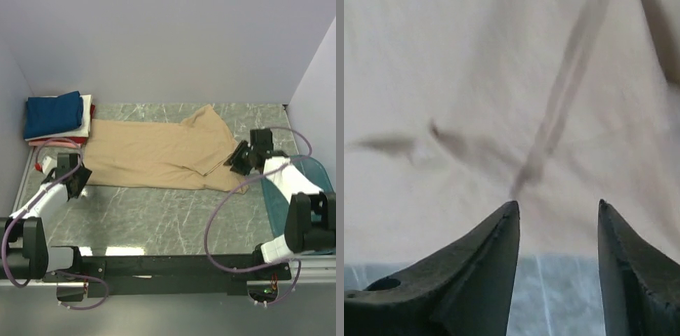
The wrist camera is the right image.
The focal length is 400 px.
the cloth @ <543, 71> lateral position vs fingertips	Left: 0.012 m.
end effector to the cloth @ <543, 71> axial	0.104 m.
